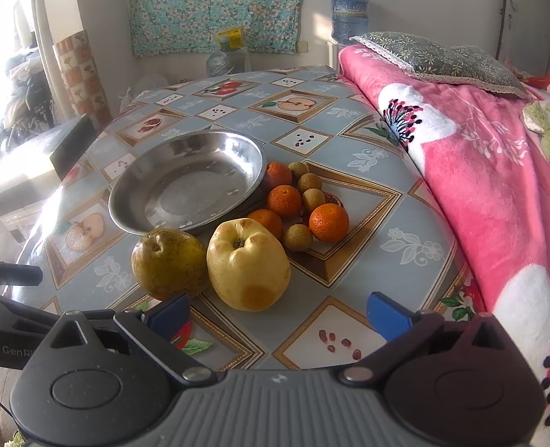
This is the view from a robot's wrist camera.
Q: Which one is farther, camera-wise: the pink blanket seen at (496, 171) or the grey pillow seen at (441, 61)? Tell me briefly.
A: That's the grey pillow.
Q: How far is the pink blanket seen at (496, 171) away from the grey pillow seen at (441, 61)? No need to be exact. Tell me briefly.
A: Best guess: 38 centimeters.
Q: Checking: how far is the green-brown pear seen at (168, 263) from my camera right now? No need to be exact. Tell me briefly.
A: 18 centimeters, roughly.
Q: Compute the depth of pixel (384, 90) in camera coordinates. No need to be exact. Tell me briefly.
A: It's about 43 centimeters away.
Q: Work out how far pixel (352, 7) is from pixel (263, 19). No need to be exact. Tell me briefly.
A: roughly 61 centimeters
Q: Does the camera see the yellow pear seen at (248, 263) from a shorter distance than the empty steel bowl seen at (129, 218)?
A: Yes
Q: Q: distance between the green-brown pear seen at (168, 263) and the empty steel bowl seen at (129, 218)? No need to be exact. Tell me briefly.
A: About 14 centimeters apart.
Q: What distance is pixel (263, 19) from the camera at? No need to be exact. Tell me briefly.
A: I'd say 148 centimeters.
